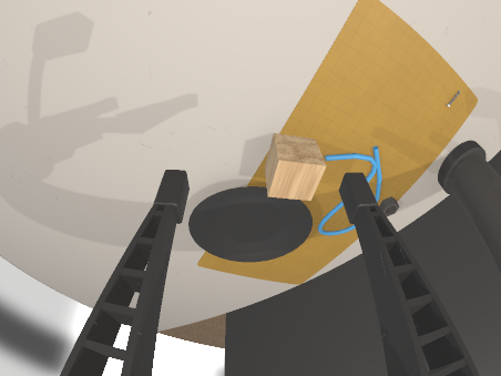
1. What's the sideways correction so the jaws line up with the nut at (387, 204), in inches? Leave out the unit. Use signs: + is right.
+7.5
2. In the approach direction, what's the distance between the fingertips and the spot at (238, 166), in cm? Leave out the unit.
14.2
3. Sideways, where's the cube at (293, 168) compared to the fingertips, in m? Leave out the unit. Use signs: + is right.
+0.034
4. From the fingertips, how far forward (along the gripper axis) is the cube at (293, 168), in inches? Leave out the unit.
3.8
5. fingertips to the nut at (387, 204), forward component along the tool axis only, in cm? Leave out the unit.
13.2
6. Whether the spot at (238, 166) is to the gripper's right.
No.
